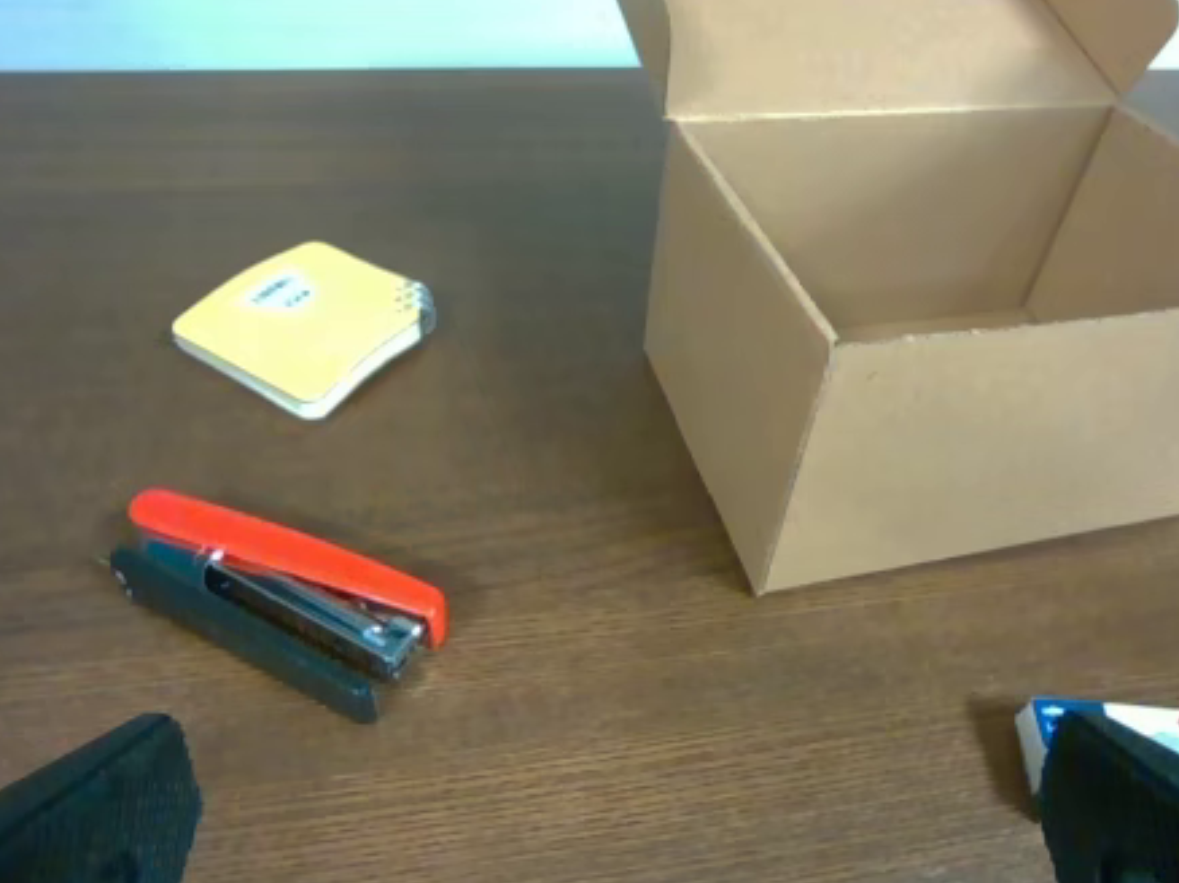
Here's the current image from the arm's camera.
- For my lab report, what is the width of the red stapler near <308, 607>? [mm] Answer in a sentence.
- The true width of the red stapler near <308, 607> is 37 millimetres.
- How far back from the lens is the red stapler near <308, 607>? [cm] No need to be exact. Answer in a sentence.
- The red stapler near <308, 607> sits 25 centimetres from the camera.
